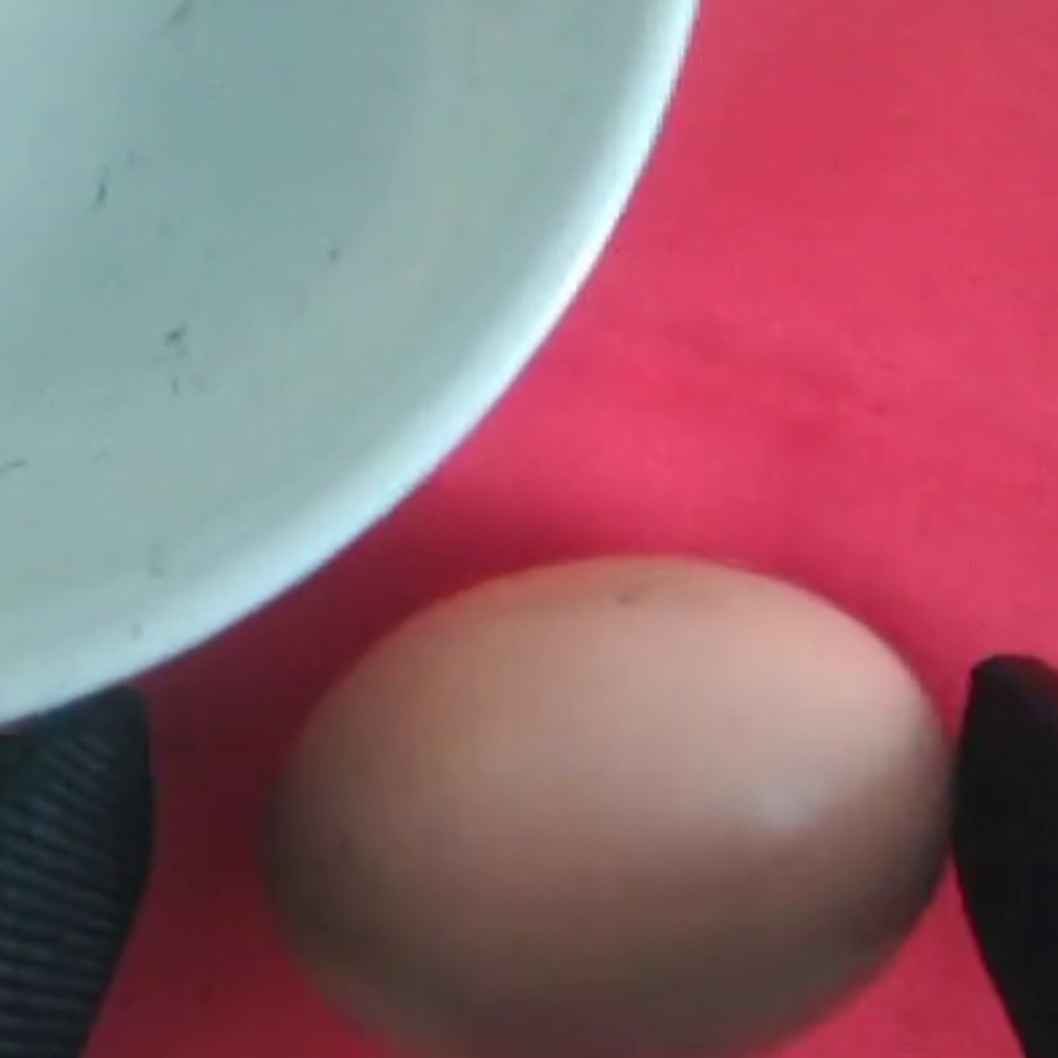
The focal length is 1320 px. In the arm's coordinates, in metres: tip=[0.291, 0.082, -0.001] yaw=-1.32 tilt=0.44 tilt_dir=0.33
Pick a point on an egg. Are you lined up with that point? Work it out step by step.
Egg: pixel (609, 822)
Where the gripper would land: (567, 754)
Offset right in the image ≈ 0.004 m
Offset up in the image ≈ -0.001 m
Image right, in the arm's axes = (cos(yaw), sin(yaw)) = (cos(-1.32), sin(-1.32)) = (0.248, -0.969)
Image up, in the arm's axes = (-sin(yaw), cos(yaw)) = (0.969, 0.248)
Move = offset right × image right + offset up × image up = 0.004 × (0.248, -0.969) + (-0.001) × (0.969, 0.248) = (0.000, -0.004) m
Target = tip + move = (0.291, 0.082) + (0.000, -0.004) = (0.291, 0.078) m
Distance to move = √(0.000² + (-0.004)²) = 0.004 m
Lined up (within 0.02 m)? 0.004 < 0.02, so yes
